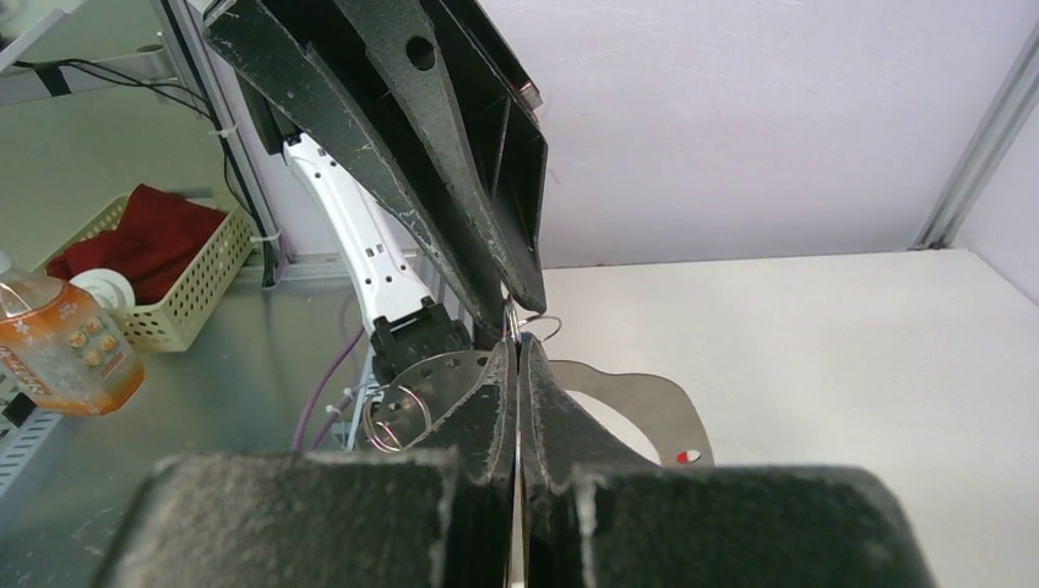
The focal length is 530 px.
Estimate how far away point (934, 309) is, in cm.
68.7
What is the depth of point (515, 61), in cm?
19.5
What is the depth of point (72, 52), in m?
0.569
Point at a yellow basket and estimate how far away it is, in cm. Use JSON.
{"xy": [161, 325], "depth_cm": 62.3}
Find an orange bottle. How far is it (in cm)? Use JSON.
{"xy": [70, 358], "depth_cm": 52.8}
